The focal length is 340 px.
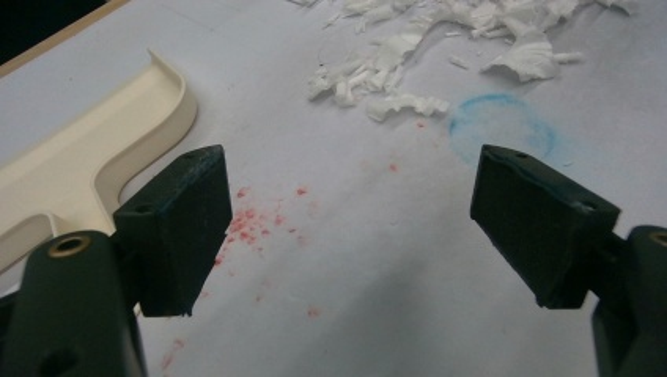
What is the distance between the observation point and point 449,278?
127 millimetres

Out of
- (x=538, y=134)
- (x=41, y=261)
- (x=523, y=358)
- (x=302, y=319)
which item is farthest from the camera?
(x=538, y=134)

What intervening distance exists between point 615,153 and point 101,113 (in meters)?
0.30

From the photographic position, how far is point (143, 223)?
71 mm

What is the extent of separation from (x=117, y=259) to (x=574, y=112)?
0.18m

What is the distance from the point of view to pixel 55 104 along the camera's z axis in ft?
0.88

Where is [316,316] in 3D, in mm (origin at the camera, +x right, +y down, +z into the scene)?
(-6, 49, 130)

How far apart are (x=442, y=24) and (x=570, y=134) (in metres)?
0.11

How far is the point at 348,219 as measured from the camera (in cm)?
15.0

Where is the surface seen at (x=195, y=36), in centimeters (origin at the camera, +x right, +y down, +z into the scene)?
(-11.2, -12.4, 27.8)

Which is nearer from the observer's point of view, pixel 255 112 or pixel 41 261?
pixel 41 261

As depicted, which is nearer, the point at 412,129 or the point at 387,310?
the point at 387,310

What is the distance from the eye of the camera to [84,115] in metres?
0.24

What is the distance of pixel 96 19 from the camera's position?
0.37 metres

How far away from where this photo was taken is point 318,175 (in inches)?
6.62

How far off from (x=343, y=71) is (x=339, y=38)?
4.1 centimetres

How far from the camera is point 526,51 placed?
17.4 centimetres

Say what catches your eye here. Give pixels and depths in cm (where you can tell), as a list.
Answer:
- dustpan [93, 148]: 22.1 cm
- blue ring stain [504, 131]
